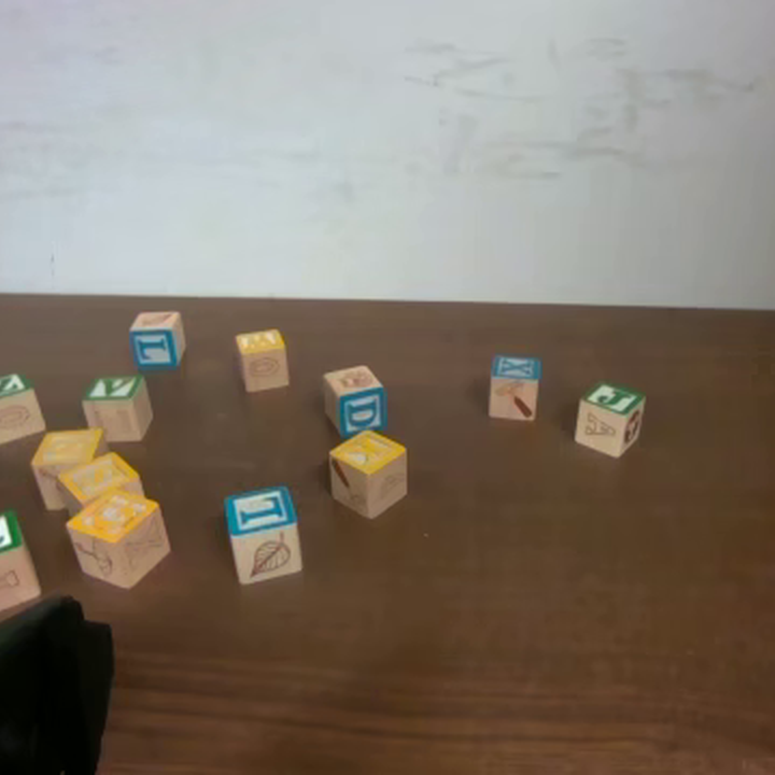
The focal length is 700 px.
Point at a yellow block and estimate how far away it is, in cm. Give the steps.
Position in the image: (110, 517)
Endpoints: (88, 536), (138, 495)
Size in the image = sqrt((138 - 88)^2 + (536 - 495)^2) = 65 px
Actual size ≈ 2.9 cm
Distance from the camera = focal length * actual size / size in the image = 700 * 2.9 / 65 = 31.2 cm
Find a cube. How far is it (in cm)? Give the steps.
Position in the image: (263, 539)
Endpoints: (257, 490), (271, 577)
Size in the image = sqrt((271 - 257)^2 + (577 - 490)^2) = 88 px
Actual size ≈ 4.2 cm
Distance from the camera = focal length * actual size / size in the image = 700 * 4.2 / 88 = 33.4 cm
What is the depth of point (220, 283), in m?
0.630
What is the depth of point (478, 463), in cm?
41.7
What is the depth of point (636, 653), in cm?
30.0
